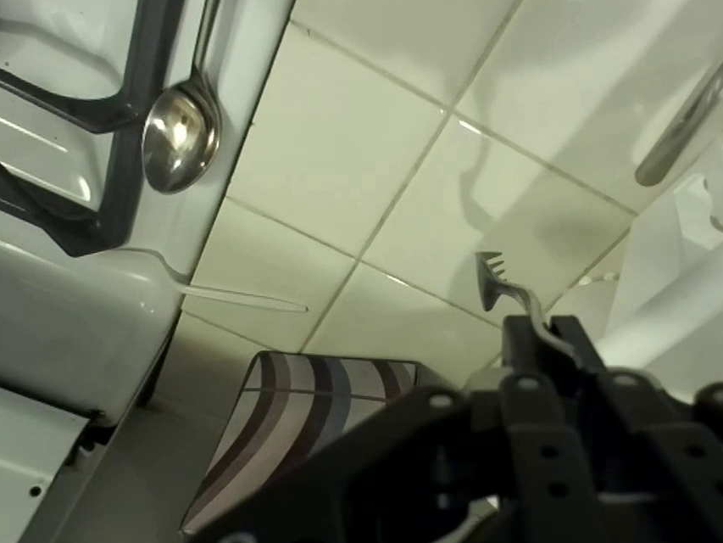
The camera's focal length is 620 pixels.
From where the picture was taken, the spoon near (180, 136) is about 32.1 centimetres away.
Straight-line distance, the white utensil near (247, 299) to the spoon near (180, 136): 11.9 centimetres.
The depth of the white utensil near (247, 299) minus the depth of point (231, 114) comes out to 8.0 centimetres.
Between point (137, 55) and point (614, 118), the object deeper in the scene is point (137, 55).
The depth of point (642, 119) is 26.8 centimetres.
Between point (42, 72) and the tiled counter near (336, 140), the object deeper in the scene is point (42, 72).
